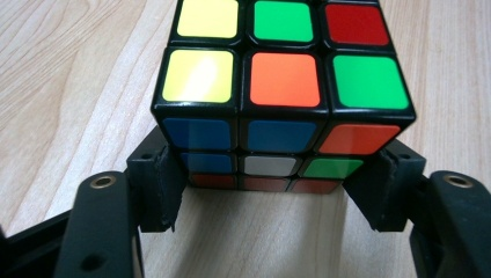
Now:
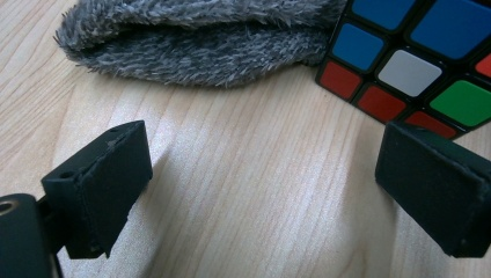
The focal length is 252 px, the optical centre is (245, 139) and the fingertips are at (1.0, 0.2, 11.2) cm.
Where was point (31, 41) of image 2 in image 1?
[37, 17]
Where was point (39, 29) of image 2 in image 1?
[43, 8]
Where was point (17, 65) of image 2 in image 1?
[24, 36]
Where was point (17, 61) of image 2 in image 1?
[24, 34]
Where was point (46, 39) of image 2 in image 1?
[50, 16]
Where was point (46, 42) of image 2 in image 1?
[50, 18]
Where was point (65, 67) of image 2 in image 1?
[68, 37]
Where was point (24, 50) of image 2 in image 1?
[31, 24]
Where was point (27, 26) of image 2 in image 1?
[32, 6]
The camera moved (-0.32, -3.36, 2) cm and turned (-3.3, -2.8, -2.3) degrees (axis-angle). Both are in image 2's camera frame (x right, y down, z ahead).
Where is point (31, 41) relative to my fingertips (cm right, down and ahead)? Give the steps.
Match in image 1: (37, 17)
Lens distortion: small
Without the rotation = (37, 17) rotated by (3.3, 2.8, 2.3) degrees = (56, -4)
Disparity in y = -4 - 41 = -45 px
Pixels from centre = -4 - 139 = -143 px
Depth = (focal length * move down - pixels from centre * move ahead) / disparity = (252 * (-3.36) - (-143) * 2) / (-45) = (-846.72 - (-286)) / (-45) = -560.72 / (-45) = 12.5 cm
Right of the camera = (x - centre x) * depth / focal length = (31 - 245) * 12.5 / 252 = -10.6 cm
Down from the camera = (y - centre y) * depth / focal length = (41 - 139) * 12.5 / 252 = -4.9 cm
Offset = (right, down, depth) - fingertips = (-10.6, -4.9, 12.5) - (1.0, 0.2, 11.2) = (-11.6, -5.1, 1.3) cm
Would closing now pinch that exact spot? no
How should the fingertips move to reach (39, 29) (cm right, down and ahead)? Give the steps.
Match in image 1: (43, 8)
Lens distortion: small
Without the rotation = (43, 8) rotated by (3.3, 2.8, 2.3) degrees = (62, -14)
Disparity in y = -14 - 29 = -43 px
Pixels from centre = -14 - 139 = -153 px
Depth = (focal length * move down - pixels from centre * move ahead) / disparity = (252 * (-3.36) - (-153) * 2) / (-43) = (-846.72 - (-306)) / (-43) = -540.72 / (-43) = 12.6 cm
Right of the camera = (x - centre x) * depth / focal length = (39 - 245) * 12.6 / 252 = -10.3 cm
Down from the camera = (y - centre y) * depth / focal length = (29 - 139) * 12.6 / 252 = -5.5 cm
Offset = (right, down, depth) - fingertips = (-10.3, -5.5, 12.6) - (1.0, 0.2, 11.2) = (-11.3, -5.7, 1.4) cm
Would closing now pinch that exact spot? no
